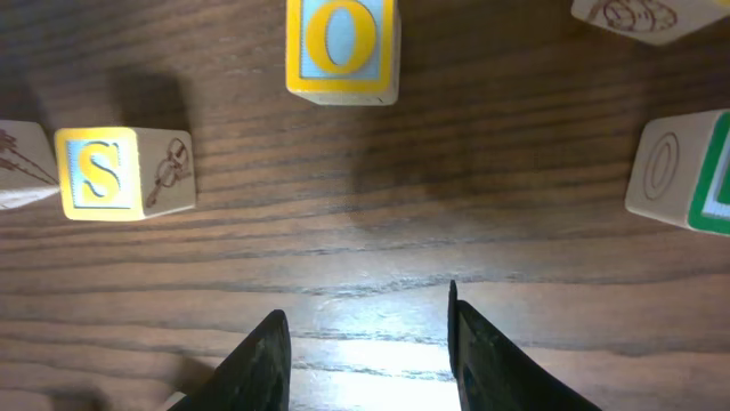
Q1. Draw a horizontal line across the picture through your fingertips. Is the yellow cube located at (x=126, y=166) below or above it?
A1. Above

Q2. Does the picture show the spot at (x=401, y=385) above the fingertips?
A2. No

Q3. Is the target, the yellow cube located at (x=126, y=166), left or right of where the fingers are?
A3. Left

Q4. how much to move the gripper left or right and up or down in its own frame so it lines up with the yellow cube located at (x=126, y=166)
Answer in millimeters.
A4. 75 millimeters to the left, 33 millimeters up

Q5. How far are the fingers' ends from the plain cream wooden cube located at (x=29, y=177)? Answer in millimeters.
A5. 147 millimeters

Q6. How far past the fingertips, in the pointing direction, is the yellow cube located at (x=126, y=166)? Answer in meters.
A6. 0.039 meters

